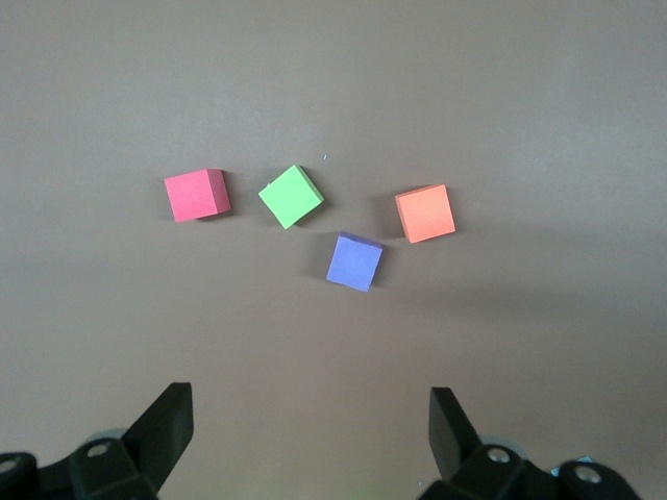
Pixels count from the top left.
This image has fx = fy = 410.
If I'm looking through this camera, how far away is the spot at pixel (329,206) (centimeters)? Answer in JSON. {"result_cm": 58.1}
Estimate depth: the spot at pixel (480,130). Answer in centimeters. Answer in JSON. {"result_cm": 55.1}
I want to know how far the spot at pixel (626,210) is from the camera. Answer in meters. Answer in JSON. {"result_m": 0.560}
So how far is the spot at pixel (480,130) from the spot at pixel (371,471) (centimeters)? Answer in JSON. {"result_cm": 55.1}
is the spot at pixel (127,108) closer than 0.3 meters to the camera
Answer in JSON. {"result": false}
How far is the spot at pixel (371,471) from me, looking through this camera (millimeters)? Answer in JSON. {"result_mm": 653}
